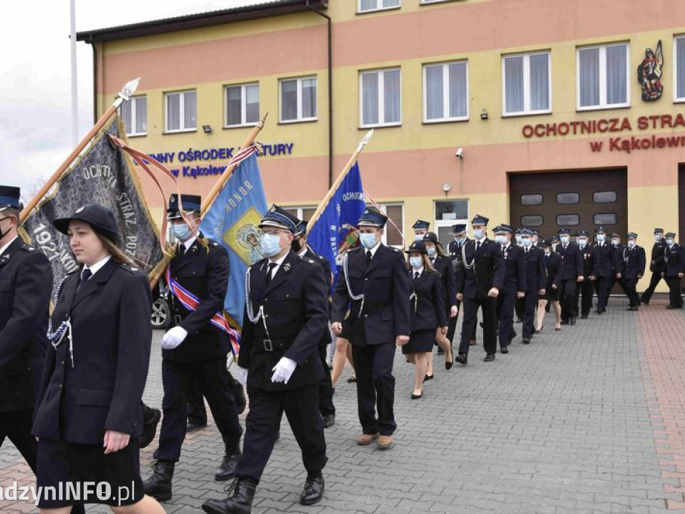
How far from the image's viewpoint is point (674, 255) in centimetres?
1779

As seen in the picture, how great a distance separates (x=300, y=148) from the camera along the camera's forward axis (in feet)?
74.8

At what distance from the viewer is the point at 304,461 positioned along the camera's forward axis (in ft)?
16.7

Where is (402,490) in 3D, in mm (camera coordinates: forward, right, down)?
(5230, 457, 1765)

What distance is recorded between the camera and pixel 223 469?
18.3 ft

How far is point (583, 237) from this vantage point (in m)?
17.9

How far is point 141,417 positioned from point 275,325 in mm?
1577

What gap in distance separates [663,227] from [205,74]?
15.6 meters

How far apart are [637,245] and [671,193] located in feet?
6.15

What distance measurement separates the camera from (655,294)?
771 inches

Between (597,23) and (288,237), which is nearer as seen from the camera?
(288,237)

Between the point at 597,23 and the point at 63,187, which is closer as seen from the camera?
the point at 63,187

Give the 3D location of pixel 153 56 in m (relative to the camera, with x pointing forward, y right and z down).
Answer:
(25.04, -6.80, -7.23)

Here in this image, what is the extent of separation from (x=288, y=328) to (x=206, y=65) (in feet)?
68.5

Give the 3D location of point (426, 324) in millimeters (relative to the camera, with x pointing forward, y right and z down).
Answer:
(8731, 1068, 853)

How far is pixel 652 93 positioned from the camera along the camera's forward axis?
18964 mm

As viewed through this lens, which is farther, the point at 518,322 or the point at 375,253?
the point at 518,322

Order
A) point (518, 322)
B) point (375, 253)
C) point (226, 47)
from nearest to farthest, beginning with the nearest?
point (375, 253), point (518, 322), point (226, 47)

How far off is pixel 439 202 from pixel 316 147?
4532 mm

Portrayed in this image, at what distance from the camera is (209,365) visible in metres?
5.60

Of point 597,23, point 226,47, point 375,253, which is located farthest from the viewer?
point 226,47

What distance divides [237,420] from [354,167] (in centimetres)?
508

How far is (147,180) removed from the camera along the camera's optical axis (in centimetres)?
2355
